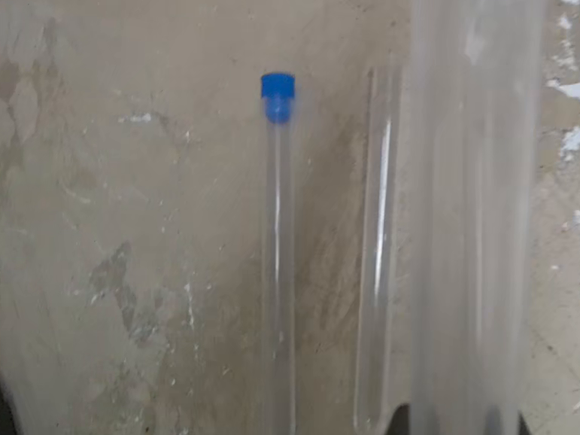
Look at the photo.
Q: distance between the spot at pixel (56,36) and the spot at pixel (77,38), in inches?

0.9 inches

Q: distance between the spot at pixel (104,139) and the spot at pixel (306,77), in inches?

5.5 inches

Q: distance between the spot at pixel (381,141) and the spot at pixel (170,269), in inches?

5.2 inches

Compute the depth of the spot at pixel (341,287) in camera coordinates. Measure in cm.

23.8 centimetres

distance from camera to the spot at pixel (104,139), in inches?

13.6 inches

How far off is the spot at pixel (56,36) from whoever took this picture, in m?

0.388 metres

